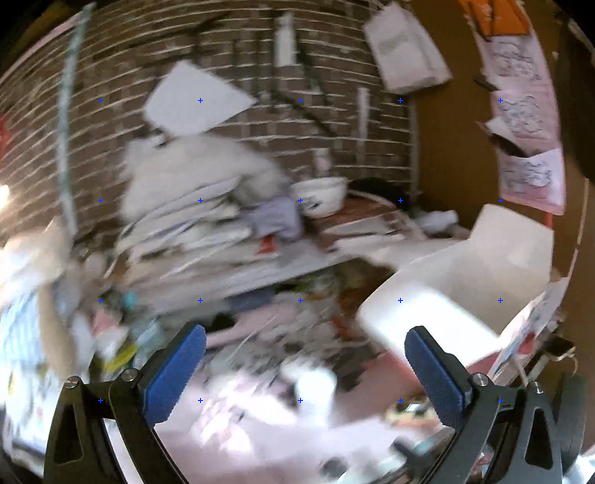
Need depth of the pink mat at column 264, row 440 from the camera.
192 mm
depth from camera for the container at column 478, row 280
281 mm
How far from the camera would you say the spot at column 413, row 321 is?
178 mm
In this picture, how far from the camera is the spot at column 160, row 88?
501 mm
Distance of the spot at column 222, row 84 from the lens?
557 mm
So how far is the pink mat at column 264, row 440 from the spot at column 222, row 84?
780 mm
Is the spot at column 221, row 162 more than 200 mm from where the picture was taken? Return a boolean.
true
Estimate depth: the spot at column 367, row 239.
417 mm
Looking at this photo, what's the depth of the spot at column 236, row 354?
323 mm
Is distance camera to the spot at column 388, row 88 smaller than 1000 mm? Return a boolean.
true
